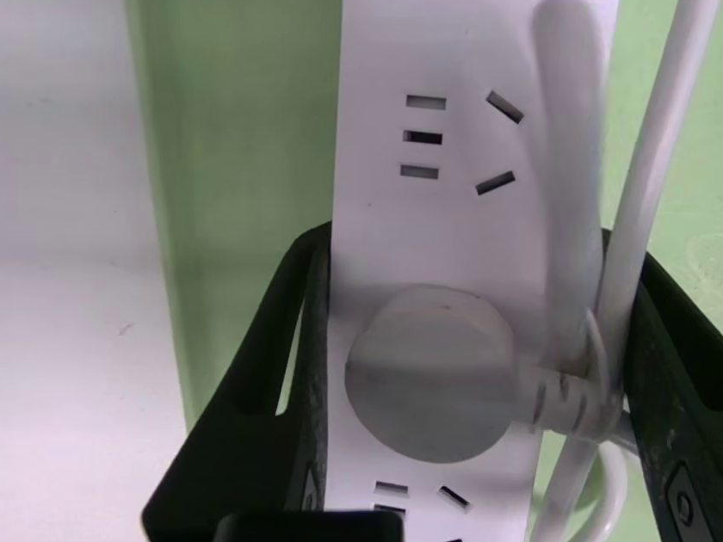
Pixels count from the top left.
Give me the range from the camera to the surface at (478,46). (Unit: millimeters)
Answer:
The estimated depth of the surface at (478,46) from the camera is 98 millimeters.
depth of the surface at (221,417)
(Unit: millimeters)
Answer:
The surface at (221,417) has a depth from the camera of 84 millimeters.
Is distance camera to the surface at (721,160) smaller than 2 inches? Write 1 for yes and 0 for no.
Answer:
0
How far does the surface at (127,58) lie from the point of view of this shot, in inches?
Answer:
The camera sees the surface at (127,58) at a depth of 5.2 inches.
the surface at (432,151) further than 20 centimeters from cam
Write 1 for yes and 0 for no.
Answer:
0
